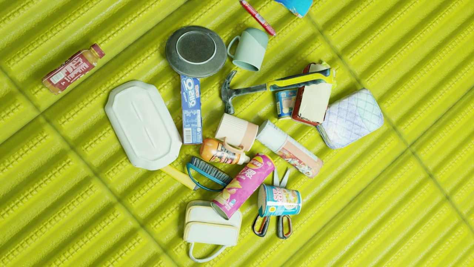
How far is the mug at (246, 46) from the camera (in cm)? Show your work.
Edge pixels: (254, 27), (240, 67)
Real size ≈ 12.4 cm
Size in pixels = √((254 - 240)² + (67 - 27)²) = 42 px
Focal length ≈ 340 px
Depth = focal length × real size / size in pixels = 340 × 12.4 / 42 = 100.4 cm
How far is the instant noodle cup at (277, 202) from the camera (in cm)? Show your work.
Edge pixels: (257, 200), (301, 200)
Real size ≈ 12.8 cm
Size in pixels = 301 - 257 = 44 px
Depth = focal length × real size / size in pixels = 340 × 12.8 / 44 = 98.9 cm
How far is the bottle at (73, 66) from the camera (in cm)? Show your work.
Edge pixels: (47, 88), (101, 48)
Real size ≈ 18.1 cm
Size in pixels = √((101 - 47)² + (88 - 48)²) = 67 px
Depth = focal length × real size / size in pixels = 340 × 18.1 / 67 = 91.9 cm
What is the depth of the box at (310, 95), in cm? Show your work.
Edge pixels: (321, 64), (306, 124)
Real size ≈ 17.8 cm
Size in pixels = √((321 - 306)² + (124 - 64)²) = 62 px
Depth = focal length × real size / size in pixels = 340 × 17.8 / 62 = 97.6 cm
